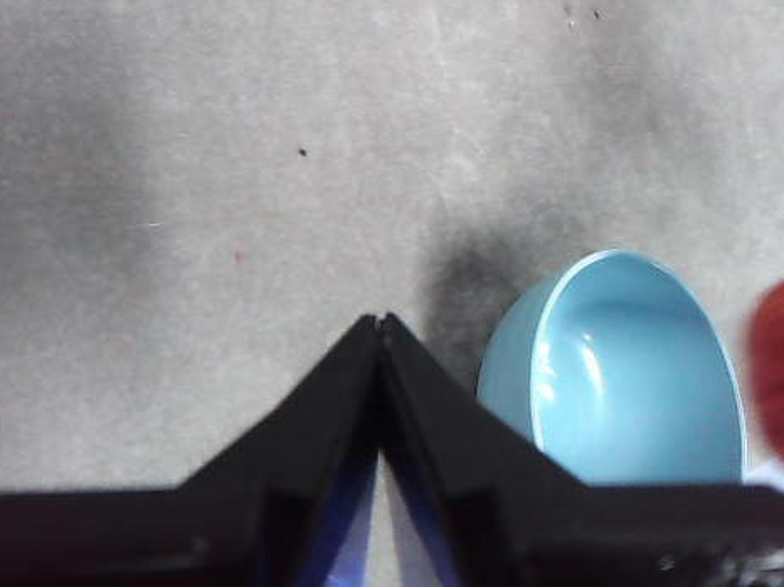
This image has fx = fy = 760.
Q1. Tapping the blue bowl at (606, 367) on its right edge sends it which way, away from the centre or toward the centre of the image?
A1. toward the centre

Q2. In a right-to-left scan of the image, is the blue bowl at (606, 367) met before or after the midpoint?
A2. before

